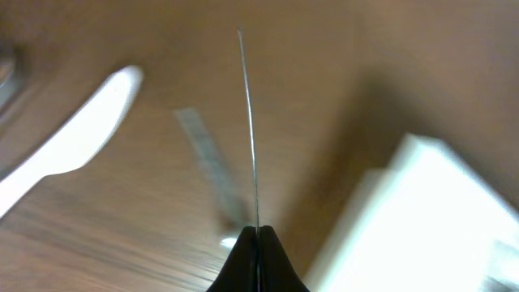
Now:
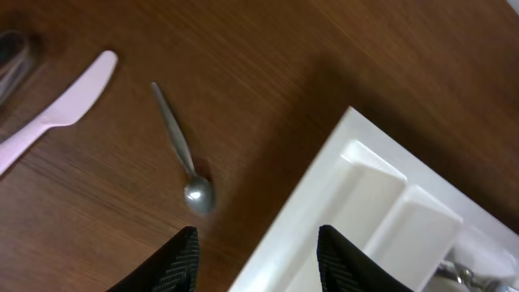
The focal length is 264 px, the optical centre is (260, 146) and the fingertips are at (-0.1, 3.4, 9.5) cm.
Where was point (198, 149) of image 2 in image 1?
[239, 187]
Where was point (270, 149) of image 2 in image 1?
[315, 180]
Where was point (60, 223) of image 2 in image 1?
out of view
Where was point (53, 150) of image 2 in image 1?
[53, 203]
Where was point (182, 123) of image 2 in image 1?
[218, 157]
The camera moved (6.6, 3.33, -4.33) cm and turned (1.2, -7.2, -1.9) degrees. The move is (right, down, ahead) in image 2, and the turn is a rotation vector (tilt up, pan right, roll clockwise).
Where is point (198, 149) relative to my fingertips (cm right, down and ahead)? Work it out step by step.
Same point in image 1: (239, 187)
Lens distortion: small
With the camera's turn undone = (239, 187) rotated by (-1.2, 7.2, 1.9) degrees = (271, 192)
Disparity in x = 271 − 198 = 73 px
Pixels from centre = 271 − 260 = 11 px
Depth = (focal length × move right − pixels from centre × move ahead) / disparity = (264 × 6.6 − 11 × (-4.33)) / 73 = (1742.4 − (-47.63)) / 73 = 1790.03 / 73 = 24.5 cm
Right of the camera = (x − centre x) × depth / focal length = (198 − 260) × 24.5 / 264 = -5.8 cm
Down from the camera = (y − centre y) × depth / focal length = (149 − 146) × 24.5 / 264 = 0.3 cm
Offset = (right, down, depth) − fingertips = (-5.8, 0.3, 24.5) − (-0.1, 3.4, 9.5) = (-5.7, -3.1, 15.0) cm
Between the fingers? no
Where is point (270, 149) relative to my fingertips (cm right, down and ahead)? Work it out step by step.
Same point in image 1: (315, 180)
Lens distortion: small
With the camera's turn undone = (315, 180) rotated by (-1.2, 7.2, 1.9) degrees = (350, 189)
Disparity in x = 350 − 270 = 80 px
Pixels from centre = 350 − 260 = 90 px
Depth = (focal length × move right − pixels from centre × move ahead) / disparity = (264 × 6.6 − 90 × (-4.33)) / 80 = (1742.4 − (-389.7)) / 80 = 2132.1 / 80 = 26.7 cm
Right of the camera = (x − centre x) × depth / focal length = (270 − 260) × 26.7 / 264 = 1.0 cm
Down from the camera = (y − centre y) × depth / focal length = (149 − 146) × 26.7 / 264 = 0.3 cm
Offset = (right, down, depth) − fingertips = (1.0, 0.3, 26.7) − (-0.1, 3.4, 9.5) = (1.1, -3.1, 17.2) cm
Between the fingers? no
